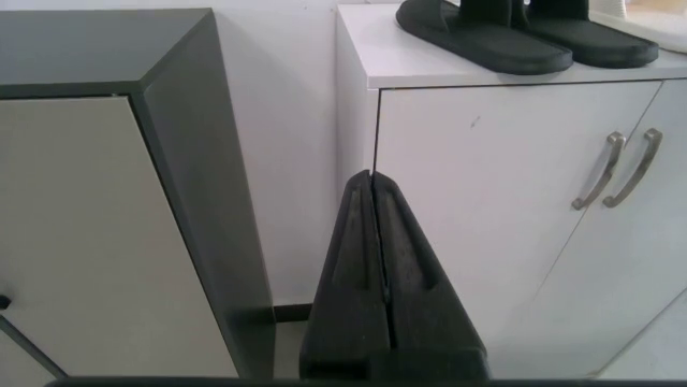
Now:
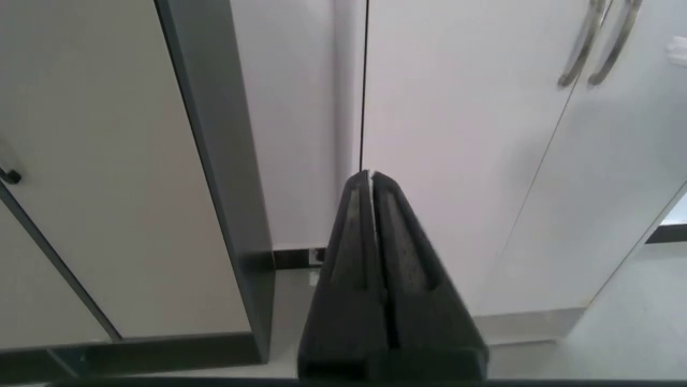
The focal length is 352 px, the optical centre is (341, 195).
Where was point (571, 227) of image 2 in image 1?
[604, 256]
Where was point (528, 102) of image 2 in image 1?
[569, 119]
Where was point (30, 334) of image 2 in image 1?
out of view
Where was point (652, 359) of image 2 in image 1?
out of view
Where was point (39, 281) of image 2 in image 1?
out of view
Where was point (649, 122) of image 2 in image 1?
out of view
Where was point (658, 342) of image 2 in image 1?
out of view
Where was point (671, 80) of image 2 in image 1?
out of view
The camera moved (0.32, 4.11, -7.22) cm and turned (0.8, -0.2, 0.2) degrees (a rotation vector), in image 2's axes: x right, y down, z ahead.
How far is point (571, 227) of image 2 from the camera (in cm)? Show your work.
Match in image 1: (604, 256)
Lens distortion: small
With the camera's turn undone = (604, 256) rotated by (-0.8, 0.2, -0.2) degrees = (607, 260)
Shift in x = 607 - 571 = 36 px
Pixels from centre = 607 - 341 = 266 px
Depth = (focal length · move right - pixels from centre · move ahead) / shift = (352 · 0.32 - 266 · (-7.22)) / 36 = (112.64 - (-1920.52)) / 36 = 2033.16 / 36 = 56.5 cm
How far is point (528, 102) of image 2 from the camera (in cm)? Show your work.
Match in image 1: (569, 119)
Lens distortion: small
With the camera's turn undone = (569, 119) rotated by (-0.8, 0.2, -0.2) degrees = (570, 123)
Shift in x = 570 - 528 = 42 px
Pixels from centre = 570 - 341 = 229 px
Depth = (focal length · move right - pixels from centre · move ahead) / shift = (352 · 0.32 - 229 · (-7.22)) / 42 = (112.64 - (-1653.38)) / 42 = 1766.02 / 42 = 42.0 cm
